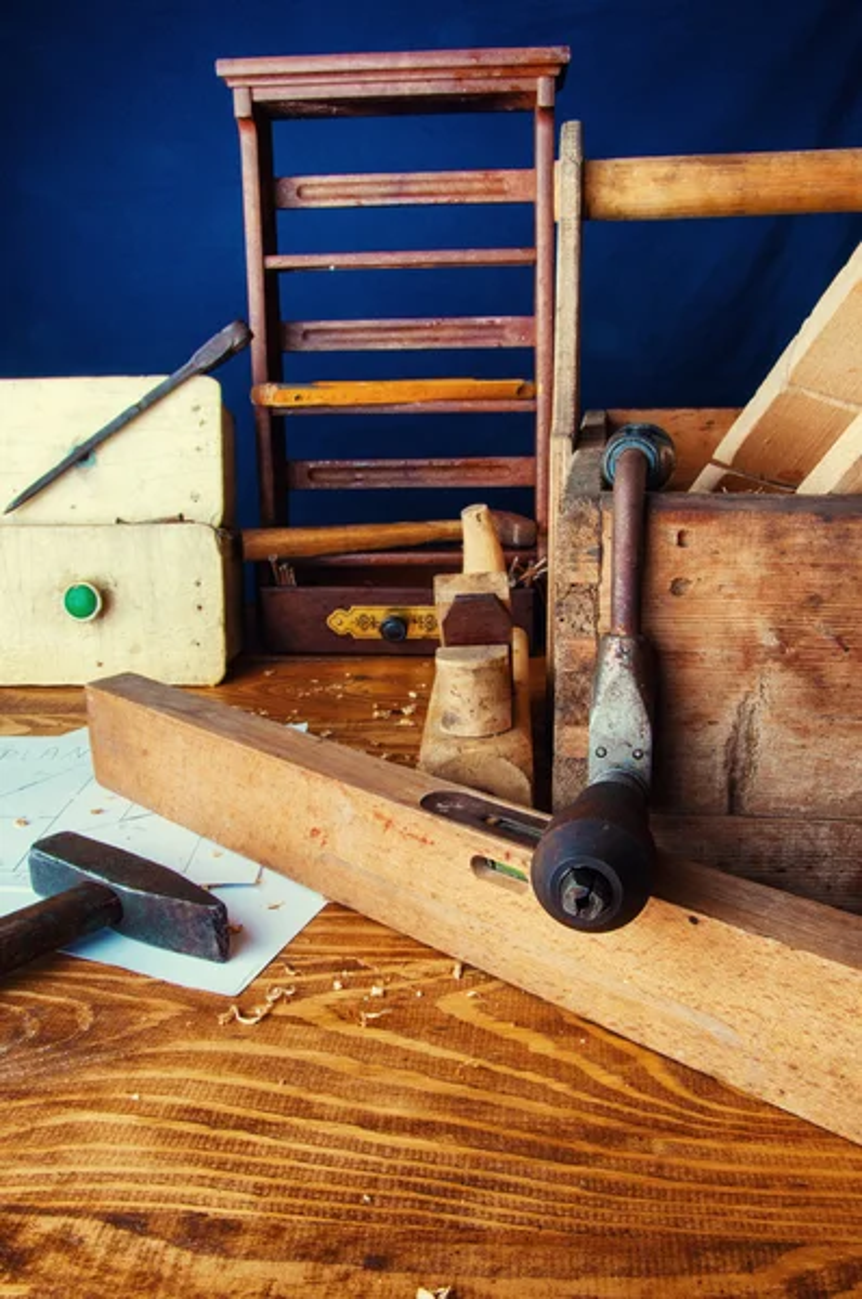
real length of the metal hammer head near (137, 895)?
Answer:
0.10 metres
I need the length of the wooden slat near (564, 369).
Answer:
0.32 metres
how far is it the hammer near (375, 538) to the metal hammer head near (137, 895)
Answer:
0.48 metres
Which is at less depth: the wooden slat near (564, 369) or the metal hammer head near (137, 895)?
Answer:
the metal hammer head
